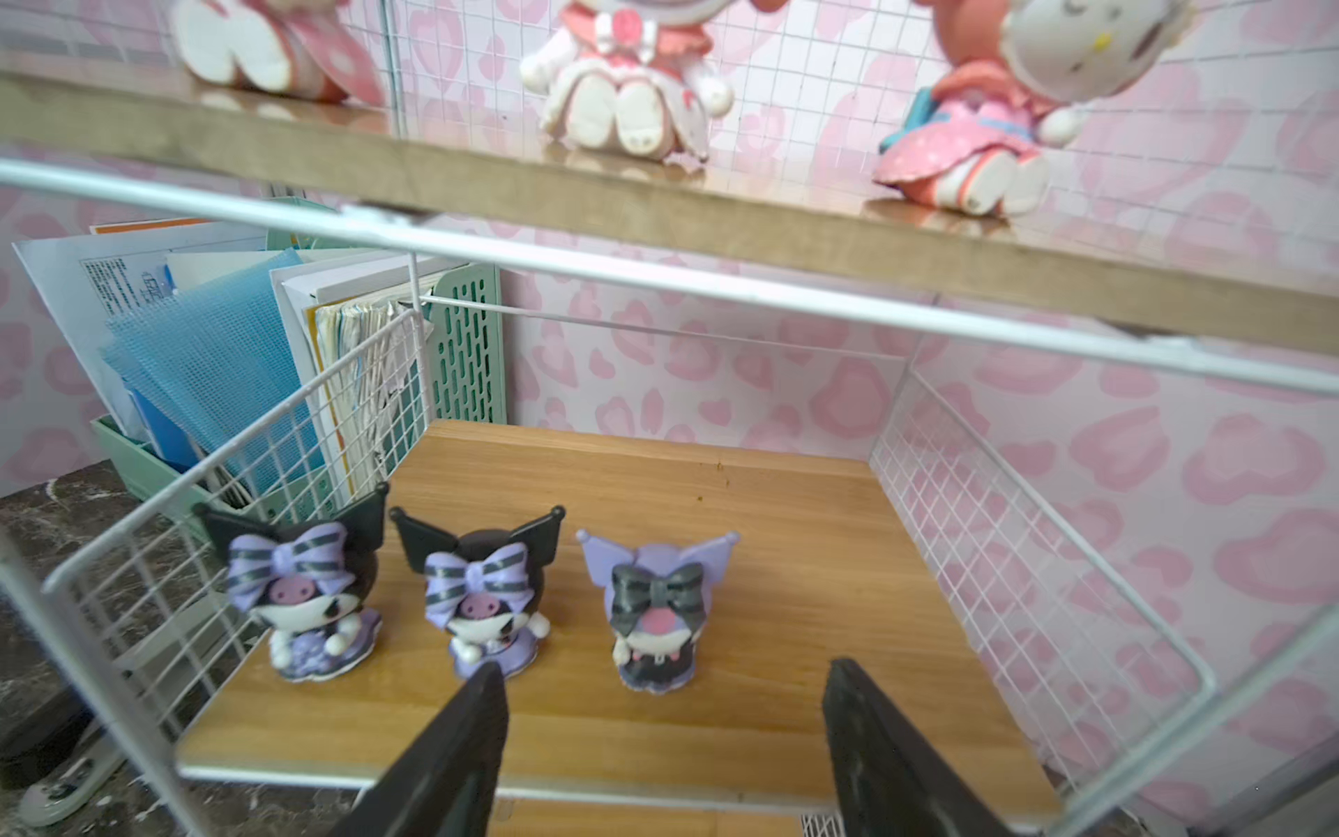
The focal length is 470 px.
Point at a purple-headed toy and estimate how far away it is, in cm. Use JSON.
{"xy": [657, 582], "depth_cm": 14.8}
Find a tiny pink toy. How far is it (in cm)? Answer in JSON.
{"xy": [267, 44], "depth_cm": 8.5}
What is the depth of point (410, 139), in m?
0.07
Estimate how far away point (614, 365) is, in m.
0.53
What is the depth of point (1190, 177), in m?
0.28
